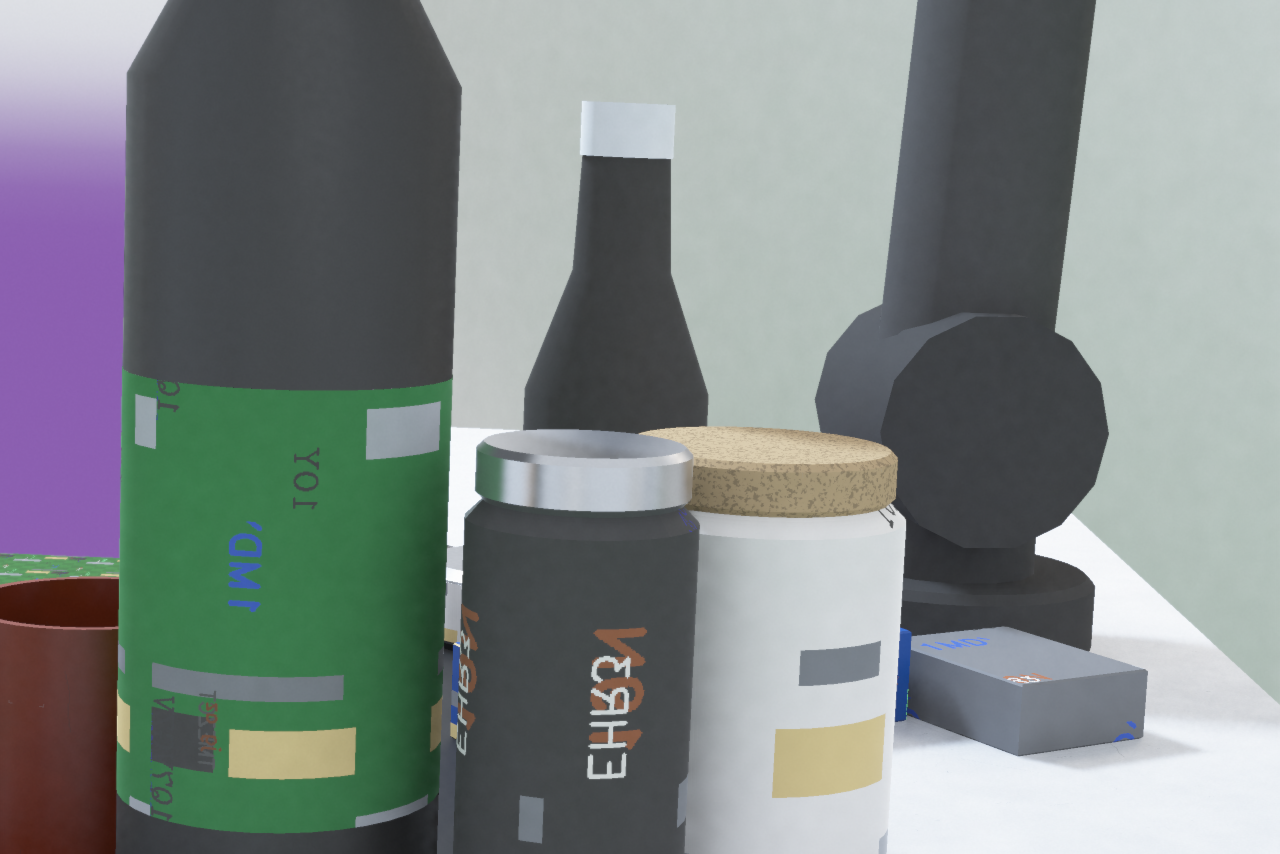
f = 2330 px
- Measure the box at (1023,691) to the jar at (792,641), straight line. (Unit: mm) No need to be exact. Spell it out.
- two hundred forty-four millimetres
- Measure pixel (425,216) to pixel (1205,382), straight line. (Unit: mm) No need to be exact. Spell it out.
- three thousand seven hundred twelve millimetres
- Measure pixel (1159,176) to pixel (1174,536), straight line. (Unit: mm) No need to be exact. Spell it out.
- six hundred fifty-two millimetres
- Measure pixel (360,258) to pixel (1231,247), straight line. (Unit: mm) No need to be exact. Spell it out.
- three thousand six hundred ninety-three millimetres
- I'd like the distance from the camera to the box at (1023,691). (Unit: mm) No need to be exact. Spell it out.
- eight hundred fifty-seven millimetres
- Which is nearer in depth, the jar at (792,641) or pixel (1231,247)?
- the jar at (792,641)
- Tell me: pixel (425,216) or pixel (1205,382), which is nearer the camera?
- pixel (425,216)
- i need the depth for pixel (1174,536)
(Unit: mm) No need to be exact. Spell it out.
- four thousand two hundred twenty-seven millimetres
